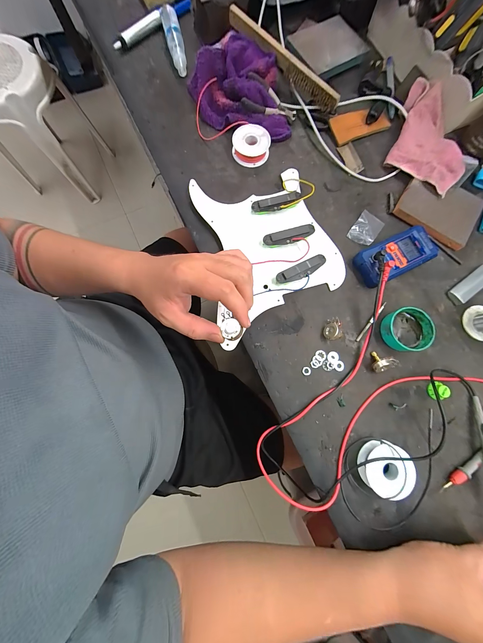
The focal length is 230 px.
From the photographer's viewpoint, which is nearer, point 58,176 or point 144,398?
point 144,398

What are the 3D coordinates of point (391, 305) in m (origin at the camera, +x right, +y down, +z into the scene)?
(0.228, -0.024, 0.344)

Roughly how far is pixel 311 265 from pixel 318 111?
0.991 feet

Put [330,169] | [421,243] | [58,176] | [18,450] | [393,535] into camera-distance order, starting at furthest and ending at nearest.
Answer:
[58,176]
[330,169]
[421,243]
[393,535]
[18,450]

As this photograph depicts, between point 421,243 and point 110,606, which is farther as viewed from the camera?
point 421,243

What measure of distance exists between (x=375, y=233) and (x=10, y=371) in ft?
1.593

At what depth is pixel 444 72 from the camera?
36.6 centimetres

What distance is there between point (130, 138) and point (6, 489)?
1.638 meters

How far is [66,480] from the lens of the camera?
19.7cm

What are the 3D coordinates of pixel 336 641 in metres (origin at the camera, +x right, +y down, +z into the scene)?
(0.359, 1.219, 0.858)

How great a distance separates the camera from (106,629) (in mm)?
187

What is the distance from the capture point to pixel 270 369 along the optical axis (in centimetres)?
32.1

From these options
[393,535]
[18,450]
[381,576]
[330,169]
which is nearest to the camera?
[18,450]

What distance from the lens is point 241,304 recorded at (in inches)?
8.93

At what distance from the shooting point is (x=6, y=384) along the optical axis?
196mm

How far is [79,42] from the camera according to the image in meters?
1.249

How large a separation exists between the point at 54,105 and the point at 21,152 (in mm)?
358

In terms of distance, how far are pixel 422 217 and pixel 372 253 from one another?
0.388 ft

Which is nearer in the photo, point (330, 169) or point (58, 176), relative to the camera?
point (330, 169)

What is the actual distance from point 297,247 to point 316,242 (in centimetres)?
2.9

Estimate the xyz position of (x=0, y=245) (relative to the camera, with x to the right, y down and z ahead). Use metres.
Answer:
(-0.309, -0.098, 0.290)

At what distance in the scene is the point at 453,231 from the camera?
1.160 ft

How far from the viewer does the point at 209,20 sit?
1.370ft
